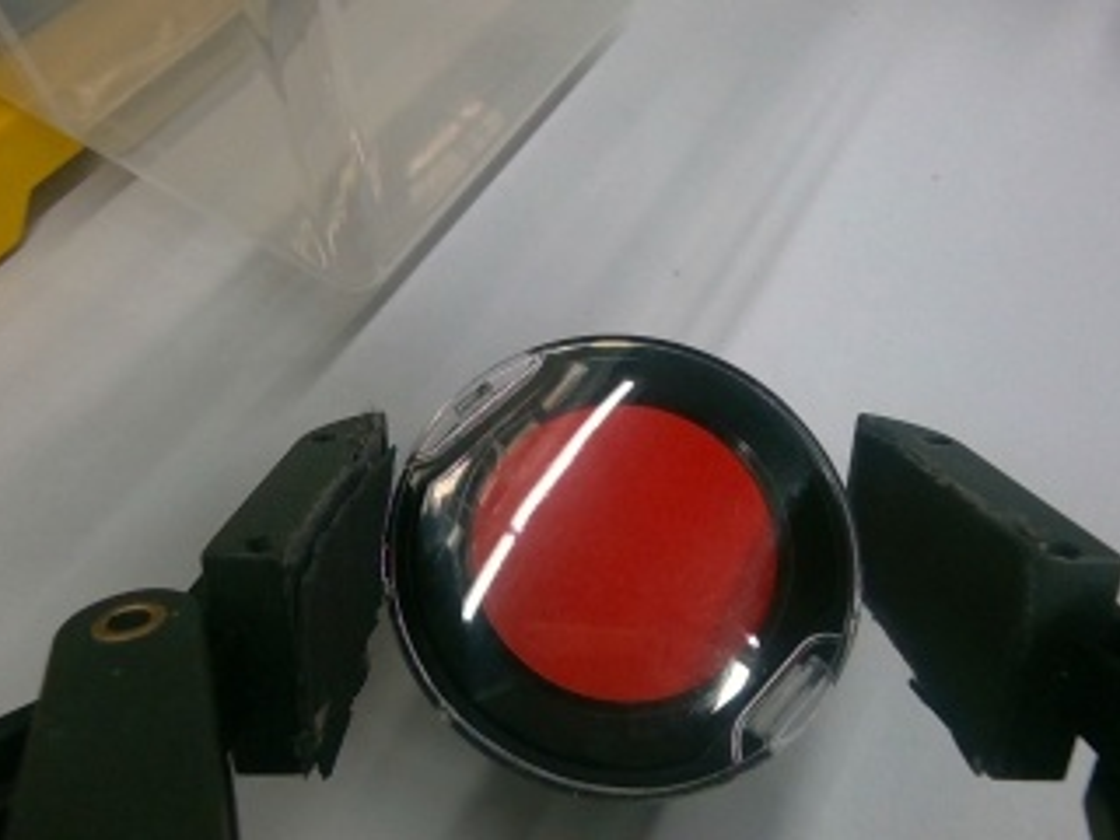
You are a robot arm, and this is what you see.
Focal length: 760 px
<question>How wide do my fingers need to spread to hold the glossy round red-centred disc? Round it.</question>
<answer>roughly 0.03 meters</answer>
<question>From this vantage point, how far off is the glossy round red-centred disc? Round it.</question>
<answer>roughly 0.09 meters</answer>
